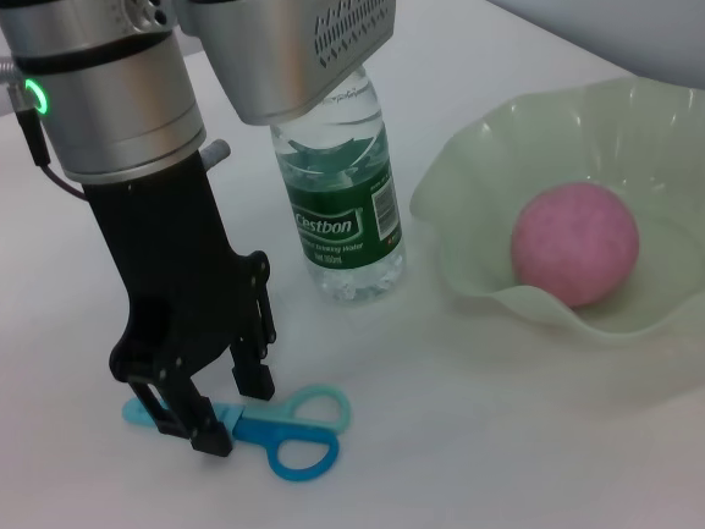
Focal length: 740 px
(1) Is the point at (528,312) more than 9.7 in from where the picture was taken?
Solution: yes
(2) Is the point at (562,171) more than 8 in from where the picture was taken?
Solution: yes
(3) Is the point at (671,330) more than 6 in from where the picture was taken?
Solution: yes
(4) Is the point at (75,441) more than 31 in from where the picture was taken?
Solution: no
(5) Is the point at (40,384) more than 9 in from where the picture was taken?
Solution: yes
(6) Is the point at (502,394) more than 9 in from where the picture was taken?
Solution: yes
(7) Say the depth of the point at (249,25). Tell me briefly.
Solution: In camera coordinates, the point at (249,25) has a depth of 9.7 in.
